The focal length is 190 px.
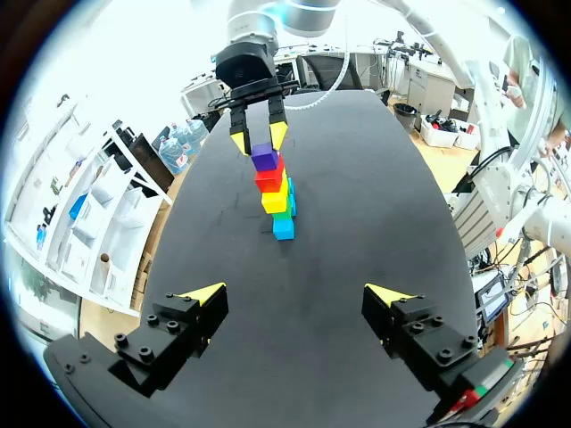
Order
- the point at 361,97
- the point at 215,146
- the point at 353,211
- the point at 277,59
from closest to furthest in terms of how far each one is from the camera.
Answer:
1. the point at 353,211
2. the point at 215,146
3. the point at 361,97
4. the point at 277,59

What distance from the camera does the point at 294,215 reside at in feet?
1.16

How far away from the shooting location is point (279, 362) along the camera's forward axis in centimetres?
21.9

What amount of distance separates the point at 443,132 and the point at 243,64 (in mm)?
2041

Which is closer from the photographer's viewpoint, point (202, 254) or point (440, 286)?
point (440, 286)

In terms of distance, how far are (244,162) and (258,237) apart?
0.24 m

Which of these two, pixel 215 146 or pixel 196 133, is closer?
pixel 215 146

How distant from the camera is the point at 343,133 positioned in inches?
19.00

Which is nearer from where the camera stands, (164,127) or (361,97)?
(361,97)

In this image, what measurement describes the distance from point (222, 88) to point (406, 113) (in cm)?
208.3

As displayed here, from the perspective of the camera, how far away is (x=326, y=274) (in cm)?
28.7

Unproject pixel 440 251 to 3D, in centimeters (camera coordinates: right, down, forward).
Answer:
(26.6, 6.0, 26.2)

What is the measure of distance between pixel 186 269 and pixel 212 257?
0.07 meters

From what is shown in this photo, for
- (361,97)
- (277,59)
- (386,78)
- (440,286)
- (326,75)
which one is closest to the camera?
(440,286)

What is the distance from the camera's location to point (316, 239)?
1.065 feet

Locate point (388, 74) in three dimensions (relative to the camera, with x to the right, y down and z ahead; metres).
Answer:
(1.291, -1.966, 1.761)

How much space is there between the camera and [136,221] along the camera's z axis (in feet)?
3.97

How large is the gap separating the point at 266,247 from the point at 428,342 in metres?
0.30

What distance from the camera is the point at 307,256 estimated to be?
1.017ft

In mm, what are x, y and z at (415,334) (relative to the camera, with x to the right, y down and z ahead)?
(46, 45, 50)

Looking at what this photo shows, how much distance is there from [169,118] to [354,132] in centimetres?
277.8

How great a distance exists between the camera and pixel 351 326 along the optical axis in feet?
0.77

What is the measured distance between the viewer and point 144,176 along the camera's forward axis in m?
1.25
